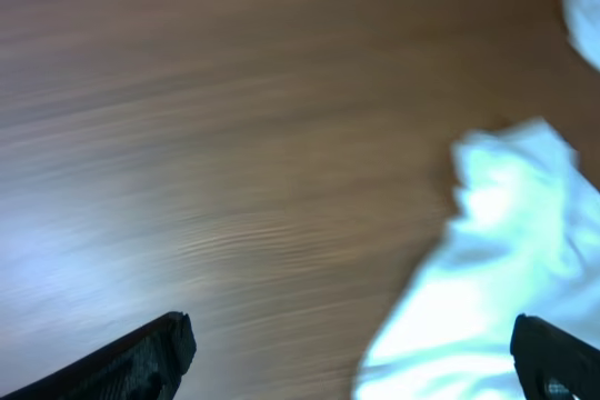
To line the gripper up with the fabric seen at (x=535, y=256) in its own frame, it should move 130 millimetres right and 73 millimetres down.
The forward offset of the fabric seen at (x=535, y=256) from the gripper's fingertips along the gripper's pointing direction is 146 millimetres.
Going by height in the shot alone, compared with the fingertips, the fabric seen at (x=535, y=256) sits higher.
